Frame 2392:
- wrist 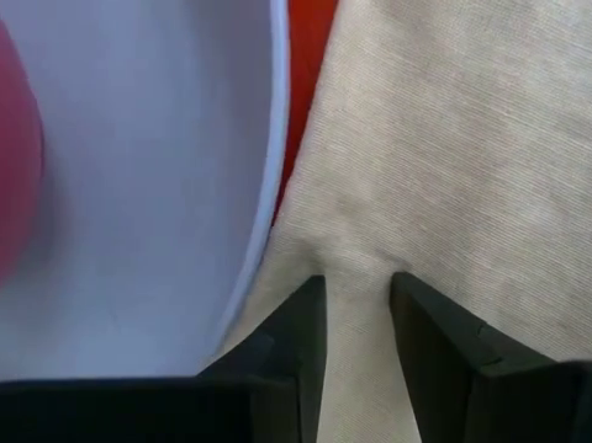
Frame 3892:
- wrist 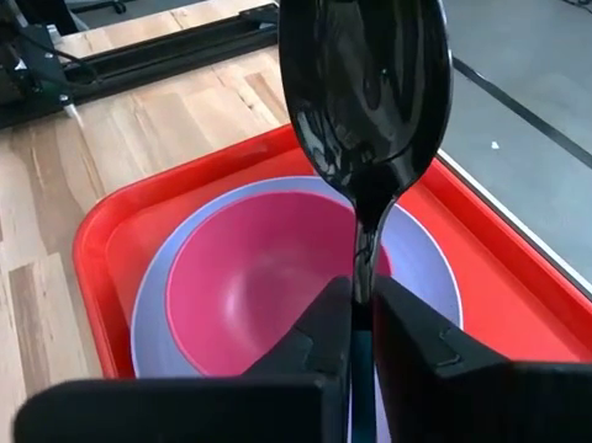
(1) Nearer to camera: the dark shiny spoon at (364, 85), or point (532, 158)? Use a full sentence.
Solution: Weighing the dark shiny spoon at (364, 85) against point (532, 158) for camera distance, the nearer is the dark shiny spoon at (364, 85).
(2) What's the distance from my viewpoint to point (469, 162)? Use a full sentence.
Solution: Point (469, 162) is at a depth of 162cm.
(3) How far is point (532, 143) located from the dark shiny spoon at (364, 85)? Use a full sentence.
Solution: The vector from point (532, 143) to the dark shiny spoon at (364, 85) has a length of 191cm.
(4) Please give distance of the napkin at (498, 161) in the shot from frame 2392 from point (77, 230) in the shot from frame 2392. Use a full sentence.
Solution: A straight line from the napkin at (498, 161) in the shot from frame 2392 to point (77, 230) in the shot from frame 2392 would be 13cm long.
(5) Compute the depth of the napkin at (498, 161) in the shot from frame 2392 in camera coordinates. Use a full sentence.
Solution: The napkin at (498, 161) in the shot from frame 2392 lies at roughly 10cm from the camera.
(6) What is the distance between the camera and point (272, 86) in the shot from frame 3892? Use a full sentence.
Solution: The distance from the camera to point (272, 86) in the shot from frame 3892 comes out to 54cm.
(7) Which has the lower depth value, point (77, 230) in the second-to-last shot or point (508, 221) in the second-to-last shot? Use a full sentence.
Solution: Point (77, 230) in the second-to-last shot and point (508, 221) in the second-to-last shot differ in depth, and the closer of them is point (508, 221) in the second-to-last shot.
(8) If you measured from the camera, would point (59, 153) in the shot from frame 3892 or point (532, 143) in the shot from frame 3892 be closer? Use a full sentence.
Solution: Of point (59, 153) in the shot from frame 3892 and point (532, 143) in the shot from frame 3892, nearest the camera position is point (59, 153) in the shot from frame 3892.
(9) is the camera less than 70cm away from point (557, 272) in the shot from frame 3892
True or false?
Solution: true
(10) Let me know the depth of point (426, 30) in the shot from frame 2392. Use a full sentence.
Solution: Point (426, 30) in the shot from frame 2392 is at a depth of 10cm.
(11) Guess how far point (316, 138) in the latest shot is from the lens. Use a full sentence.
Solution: Seen from the camera, point (316, 138) in the latest shot lies at a depth of 10cm.
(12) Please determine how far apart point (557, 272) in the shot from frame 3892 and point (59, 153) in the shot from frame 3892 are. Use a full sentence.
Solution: Point (557, 272) in the shot from frame 3892 and point (59, 153) in the shot from frame 3892 are 53cm apart.
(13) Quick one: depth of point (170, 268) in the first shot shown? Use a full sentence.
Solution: The z-distance from the camera to point (170, 268) in the first shot shown is 12cm.
